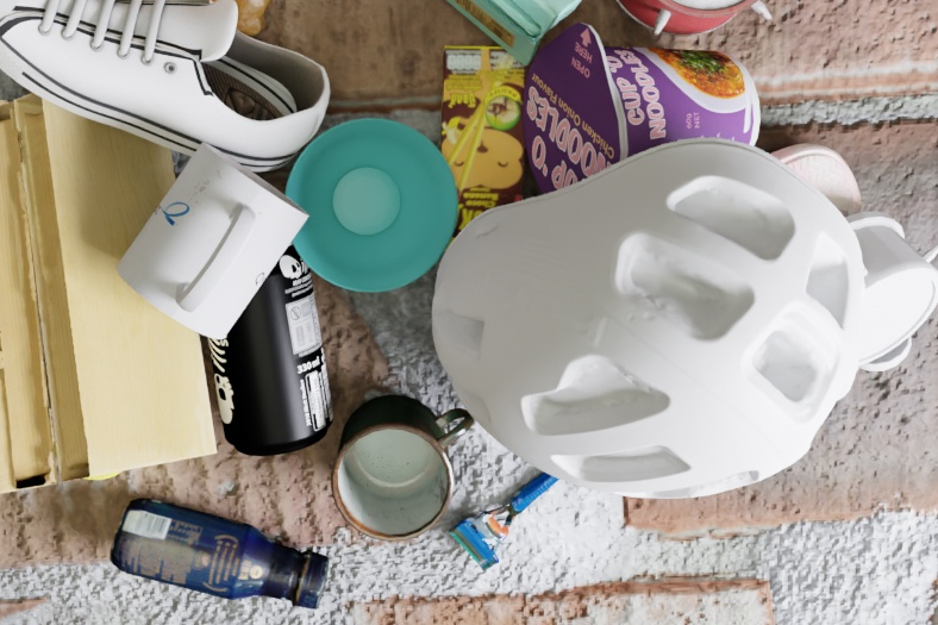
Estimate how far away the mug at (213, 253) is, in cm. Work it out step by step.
Edge pixels: (259, 176), (162, 312)
Real size ≈ 10.5 cm
Size in pixels = √((259 − 162)² + (312 − 176)²) = 167 px
Focal length ≈ 1090 px
Distance = focal length × real size / size in pixels = 1090 × 10.5 / 167 = 68.5 cm
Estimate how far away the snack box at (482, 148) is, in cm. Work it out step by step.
Edge pixels: (461, 46), (461, 229)
Real size ≈ 13.2 cm
Size in pixels = 229 − 46 = 183 px
Distance = focal length × real size / size in pixels = 1090 × 13.2 / 183 = 78.6 cm
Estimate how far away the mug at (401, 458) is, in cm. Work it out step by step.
Edge pixels: (415, 399), (374, 537)
Real size ≈ 10.5 cm
Size in pixels = √((415 − 374)² + (537 − 399)²) = 144 px
Distance = focal length × real size / size in pixels = 1090 × 10.5 / 144 = 79.5 cm
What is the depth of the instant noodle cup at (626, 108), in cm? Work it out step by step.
Edge pixels: (522, 136), (754, 84)
Real size ≈ 15.9 cm
Size in pixels = √((754 − 522)² + (136 − 84)²) = 238 px
Distance = focal length × real size / size in pixels = 1090 × 15.9 / 238 = 72.8 cm
